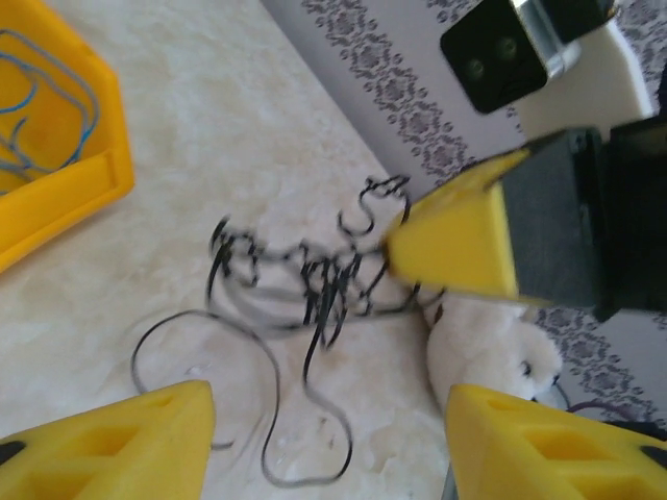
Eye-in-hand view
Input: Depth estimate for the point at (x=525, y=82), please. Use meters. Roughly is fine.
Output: 0.16 m from the camera.
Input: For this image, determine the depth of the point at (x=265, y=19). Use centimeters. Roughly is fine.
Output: That's 58 cm.
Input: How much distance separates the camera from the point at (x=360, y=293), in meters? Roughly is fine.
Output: Roughly 0.39 m.
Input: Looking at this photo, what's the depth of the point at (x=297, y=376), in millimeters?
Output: About 298 mm.
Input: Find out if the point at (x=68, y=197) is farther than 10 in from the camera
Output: no
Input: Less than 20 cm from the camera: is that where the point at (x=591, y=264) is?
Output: yes
